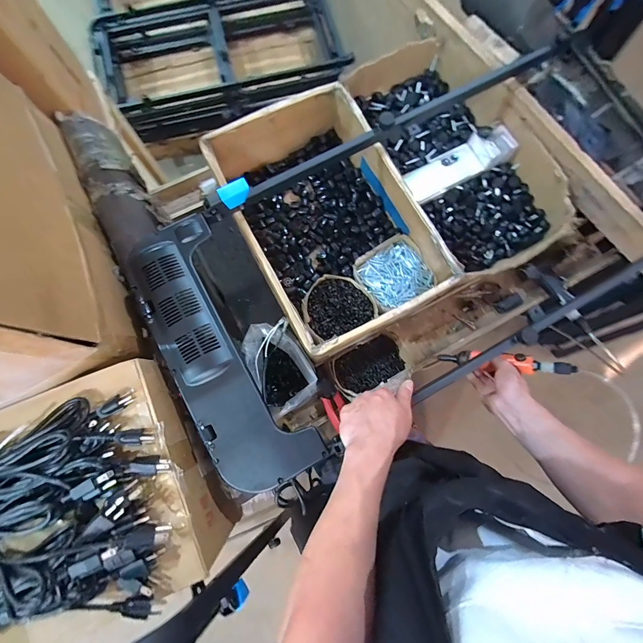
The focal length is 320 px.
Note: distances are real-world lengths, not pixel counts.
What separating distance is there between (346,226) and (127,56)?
1628 mm

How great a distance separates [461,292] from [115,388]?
0.81 m

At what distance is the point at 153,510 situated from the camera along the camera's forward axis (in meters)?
0.47

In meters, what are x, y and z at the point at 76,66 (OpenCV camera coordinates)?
(-0.639, -0.666, 0.846)

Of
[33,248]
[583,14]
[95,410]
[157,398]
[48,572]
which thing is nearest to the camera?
[48,572]

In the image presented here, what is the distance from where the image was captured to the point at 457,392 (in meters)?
1.27

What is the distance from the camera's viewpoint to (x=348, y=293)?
28.83 inches

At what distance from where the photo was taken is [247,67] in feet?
5.58

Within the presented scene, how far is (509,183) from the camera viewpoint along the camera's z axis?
2.749 feet

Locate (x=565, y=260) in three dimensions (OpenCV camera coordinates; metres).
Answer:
(0.657, -0.164, 0.872)

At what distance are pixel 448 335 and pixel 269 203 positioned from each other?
22.27 inches

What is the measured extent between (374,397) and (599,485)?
31.7cm

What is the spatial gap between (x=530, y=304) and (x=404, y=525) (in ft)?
2.19

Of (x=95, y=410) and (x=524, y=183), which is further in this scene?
(x=524, y=183)

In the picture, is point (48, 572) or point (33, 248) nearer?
point (48, 572)

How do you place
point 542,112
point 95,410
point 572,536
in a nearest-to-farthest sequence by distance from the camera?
1. point 572,536
2. point 95,410
3. point 542,112

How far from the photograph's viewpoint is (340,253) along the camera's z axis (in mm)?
797

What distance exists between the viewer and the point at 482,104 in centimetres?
83.2

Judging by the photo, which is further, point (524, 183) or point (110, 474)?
point (524, 183)

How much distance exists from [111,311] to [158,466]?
27.0 cm

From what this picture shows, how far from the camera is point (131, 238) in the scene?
63.7cm

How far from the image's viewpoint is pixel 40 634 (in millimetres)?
444

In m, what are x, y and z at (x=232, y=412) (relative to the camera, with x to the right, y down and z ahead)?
(-0.146, 0.150, 0.534)
